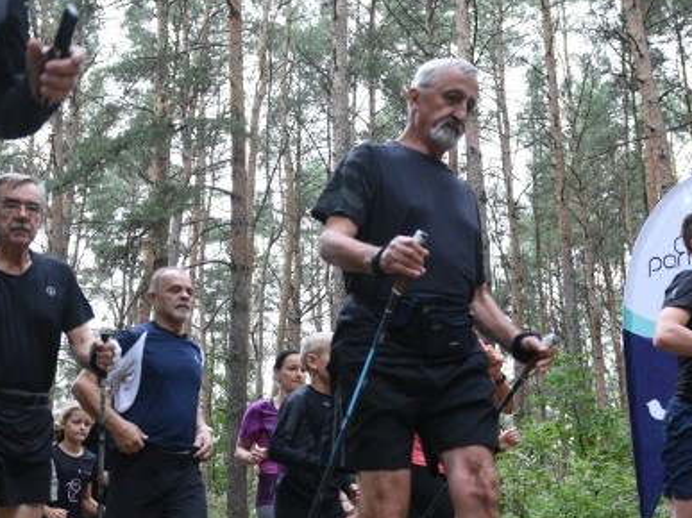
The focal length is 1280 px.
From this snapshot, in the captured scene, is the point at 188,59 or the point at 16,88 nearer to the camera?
the point at 16,88

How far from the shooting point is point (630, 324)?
33.2 ft

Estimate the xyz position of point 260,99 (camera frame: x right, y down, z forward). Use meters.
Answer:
(-2.01, -3.74, 30.14)

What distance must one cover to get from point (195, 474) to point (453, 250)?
131 inches

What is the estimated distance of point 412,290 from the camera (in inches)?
201

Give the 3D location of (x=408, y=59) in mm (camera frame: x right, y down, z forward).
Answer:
(1569, -5006, 32434)

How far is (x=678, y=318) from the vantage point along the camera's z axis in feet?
19.6

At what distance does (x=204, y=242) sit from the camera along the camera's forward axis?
32.4 meters

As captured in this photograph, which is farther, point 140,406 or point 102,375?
point 140,406

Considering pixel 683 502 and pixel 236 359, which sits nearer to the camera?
pixel 683 502

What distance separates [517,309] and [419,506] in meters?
19.7

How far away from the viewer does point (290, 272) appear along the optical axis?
98.4 ft

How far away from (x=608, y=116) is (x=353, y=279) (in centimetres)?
3377

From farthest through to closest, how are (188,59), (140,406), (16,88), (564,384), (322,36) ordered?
(322,36), (188,59), (564,384), (140,406), (16,88)

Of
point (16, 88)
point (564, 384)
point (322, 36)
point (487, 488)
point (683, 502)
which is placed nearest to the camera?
point (16, 88)

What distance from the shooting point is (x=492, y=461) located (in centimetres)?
495

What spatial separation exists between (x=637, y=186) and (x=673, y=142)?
1.68 m

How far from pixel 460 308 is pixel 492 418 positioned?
0.49 m

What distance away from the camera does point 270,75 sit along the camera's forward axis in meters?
34.4

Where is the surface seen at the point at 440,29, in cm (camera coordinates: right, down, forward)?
(228, -553, 3113)

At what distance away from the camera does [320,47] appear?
35320mm

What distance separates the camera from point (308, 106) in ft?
127

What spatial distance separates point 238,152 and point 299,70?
57.6 ft
